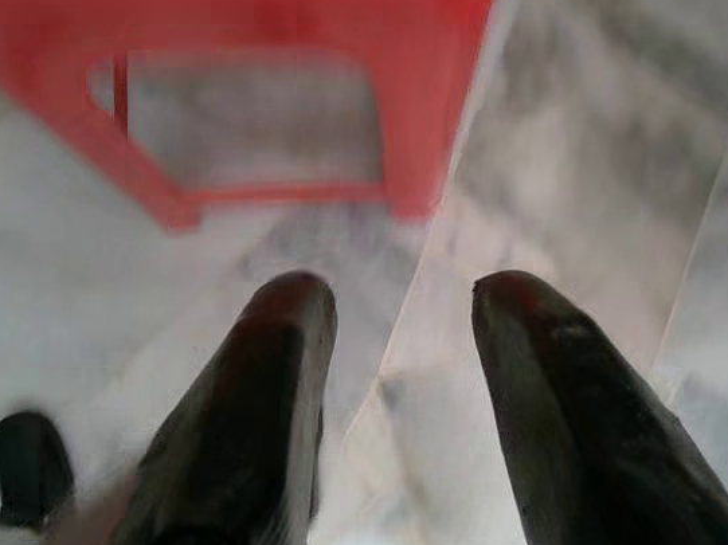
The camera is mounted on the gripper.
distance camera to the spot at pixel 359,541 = 25 inches
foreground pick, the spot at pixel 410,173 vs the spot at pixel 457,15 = the spot at pixel 457,15
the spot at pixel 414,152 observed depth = 14 inches
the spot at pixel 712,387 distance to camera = 25 inches
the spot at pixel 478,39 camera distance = 9 inches
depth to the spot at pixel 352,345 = 25 inches
